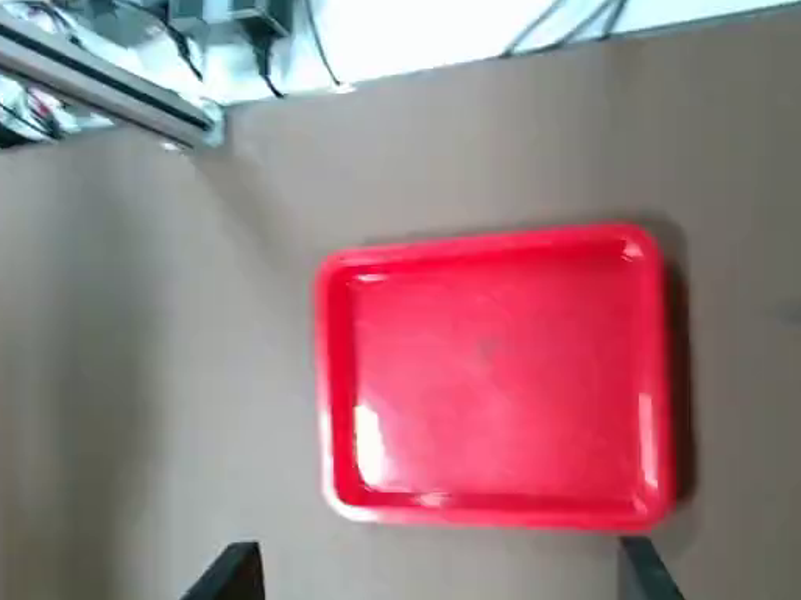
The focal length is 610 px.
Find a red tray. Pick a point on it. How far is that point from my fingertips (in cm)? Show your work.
Where the fingertips would meet: at (445, 544), depth ≈ 15.6 cm
Red tray: at (493, 368), depth ≈ 57.9 cm
Ahead = object depth − fingertip depth = 57.9 − 15.6 = 42.3 cm
Right of the fingertips ≈ 2.2 cm
Down from the fingertips ≈ -2.1 cm
Distance = √(ahead² + right² + down²) = √(42.3² + 2.2² + (-2.1)²) = 42.4 cm
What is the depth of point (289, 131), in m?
0.65
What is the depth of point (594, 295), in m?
0.55
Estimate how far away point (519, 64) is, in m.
0.58
